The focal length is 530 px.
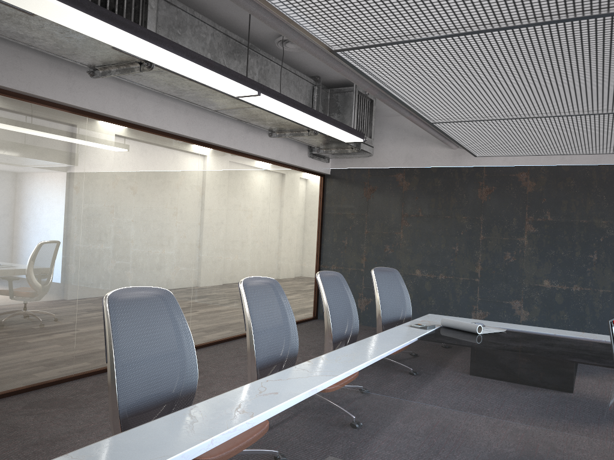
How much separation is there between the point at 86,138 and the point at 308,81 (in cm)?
260

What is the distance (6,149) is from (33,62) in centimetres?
72

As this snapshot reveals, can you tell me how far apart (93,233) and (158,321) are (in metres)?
2.94

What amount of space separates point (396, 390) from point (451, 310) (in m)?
5.72

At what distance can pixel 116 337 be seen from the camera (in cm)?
214

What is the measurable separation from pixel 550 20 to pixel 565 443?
5.10 feet

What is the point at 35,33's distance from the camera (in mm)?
3522

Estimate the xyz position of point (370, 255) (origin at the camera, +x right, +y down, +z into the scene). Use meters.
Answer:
(1.02, 0.41, 8.52)

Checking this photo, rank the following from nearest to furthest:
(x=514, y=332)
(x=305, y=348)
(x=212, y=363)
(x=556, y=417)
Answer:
(x=556, y=417), (x=514, y=332), (x=212, y=363), (x=305, y=348)

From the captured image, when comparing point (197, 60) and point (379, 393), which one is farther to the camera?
point (197, 60)

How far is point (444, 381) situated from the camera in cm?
264

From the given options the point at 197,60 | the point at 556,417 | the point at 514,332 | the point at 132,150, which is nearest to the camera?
the point at 556,417

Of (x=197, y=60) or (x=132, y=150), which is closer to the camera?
(x=197, y=60)

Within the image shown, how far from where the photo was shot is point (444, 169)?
7.99 meters

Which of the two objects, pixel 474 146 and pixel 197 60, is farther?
pixel 474 146

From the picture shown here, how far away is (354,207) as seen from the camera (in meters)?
8.68

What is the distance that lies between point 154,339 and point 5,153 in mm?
2767

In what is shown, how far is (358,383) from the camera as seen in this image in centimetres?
252

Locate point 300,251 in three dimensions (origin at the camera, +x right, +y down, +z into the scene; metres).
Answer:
(-0.10, 0.35, 8.39)

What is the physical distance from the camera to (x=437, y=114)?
367 centimetres

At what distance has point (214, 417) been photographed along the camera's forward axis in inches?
77.3

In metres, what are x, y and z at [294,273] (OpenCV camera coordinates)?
(-0.19, 0.68, 8.26)

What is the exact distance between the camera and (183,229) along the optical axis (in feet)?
19.8
